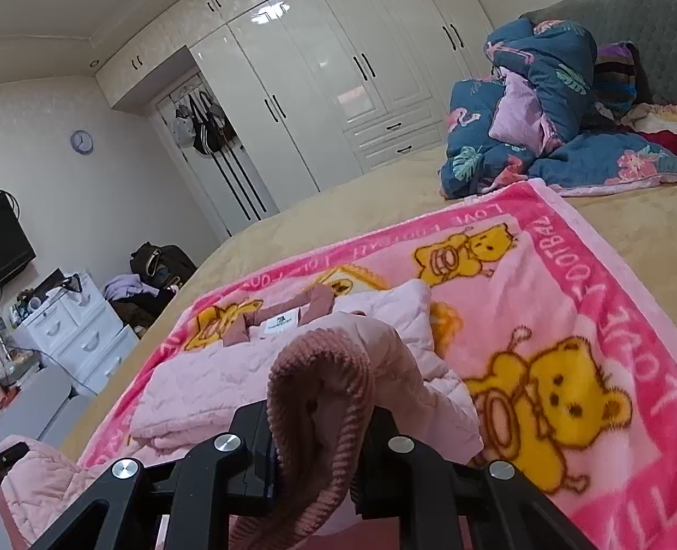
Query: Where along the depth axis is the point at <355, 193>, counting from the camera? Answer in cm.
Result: about 149.5 cm
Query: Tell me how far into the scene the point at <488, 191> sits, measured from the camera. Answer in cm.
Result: about 83.1 cm
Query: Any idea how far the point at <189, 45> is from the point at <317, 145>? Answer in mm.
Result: about 1509 mm
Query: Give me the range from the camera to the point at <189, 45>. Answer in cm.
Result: about 218.9 cm
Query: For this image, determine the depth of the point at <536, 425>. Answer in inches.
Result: about 10.2 in
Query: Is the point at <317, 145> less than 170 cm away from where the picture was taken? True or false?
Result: false
